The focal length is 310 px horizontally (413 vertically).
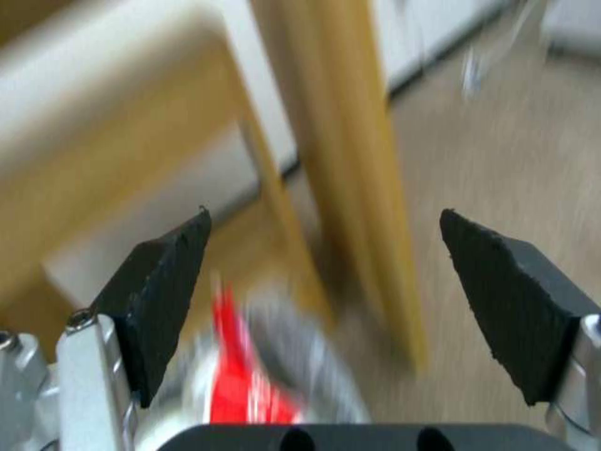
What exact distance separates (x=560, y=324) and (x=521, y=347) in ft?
0.049

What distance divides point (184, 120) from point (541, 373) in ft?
1.237

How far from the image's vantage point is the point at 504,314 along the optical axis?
9.2 cm

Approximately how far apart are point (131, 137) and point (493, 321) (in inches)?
15.20

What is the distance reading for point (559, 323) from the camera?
7.3 centimetres

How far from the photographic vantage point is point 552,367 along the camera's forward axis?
7.6 cm

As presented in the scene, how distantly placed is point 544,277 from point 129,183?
410 millimetres

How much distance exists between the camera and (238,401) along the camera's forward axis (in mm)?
248

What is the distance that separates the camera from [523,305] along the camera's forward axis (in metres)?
0.084

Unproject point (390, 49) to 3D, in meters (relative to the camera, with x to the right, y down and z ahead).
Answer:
(0.319, -0.463, 1.071)

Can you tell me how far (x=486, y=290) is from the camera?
3.95 inches

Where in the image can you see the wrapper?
[241,382]

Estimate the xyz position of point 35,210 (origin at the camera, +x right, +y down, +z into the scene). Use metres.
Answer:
(-0.321, -0.012, 0.363)

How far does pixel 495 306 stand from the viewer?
0.314ft

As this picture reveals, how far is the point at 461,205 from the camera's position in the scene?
774 millimetres
